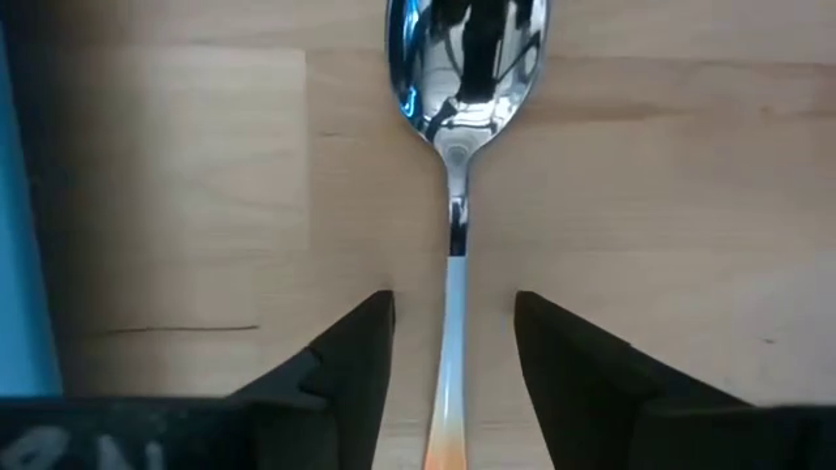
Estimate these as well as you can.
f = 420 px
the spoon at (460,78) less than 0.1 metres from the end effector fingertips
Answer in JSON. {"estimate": true}
